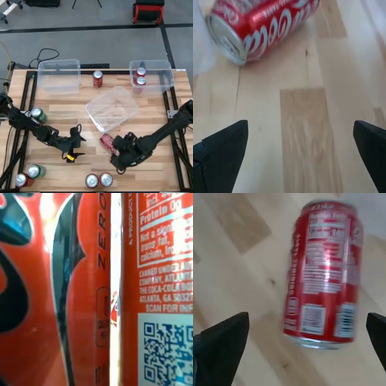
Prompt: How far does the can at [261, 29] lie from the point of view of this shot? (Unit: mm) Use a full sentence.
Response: The can at [261, 29] lies at roughly 159 mm from the camera.

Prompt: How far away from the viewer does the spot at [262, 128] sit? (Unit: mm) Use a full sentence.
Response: The depth of the spot at [262, 128] is 159 mm.

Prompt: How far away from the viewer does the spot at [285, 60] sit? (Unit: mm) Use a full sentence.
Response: The camera depth at the spot at [285, 60] is 200 mm.

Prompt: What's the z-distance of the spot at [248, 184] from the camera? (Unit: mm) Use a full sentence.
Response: The depth of the spot at [248, 184] is 136 mm.

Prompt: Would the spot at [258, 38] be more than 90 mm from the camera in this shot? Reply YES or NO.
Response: YES

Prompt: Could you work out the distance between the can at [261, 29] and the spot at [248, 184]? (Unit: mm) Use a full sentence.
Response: Between the can at [261, 29] and the spot at [248, 184], the distance is 133 mm.

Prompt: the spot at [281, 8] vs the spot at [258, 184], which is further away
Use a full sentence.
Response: From the camera's viewpoint, the farther of the spot at [281, 8] and the spot at [258, 184] is the spot at [281, 8].

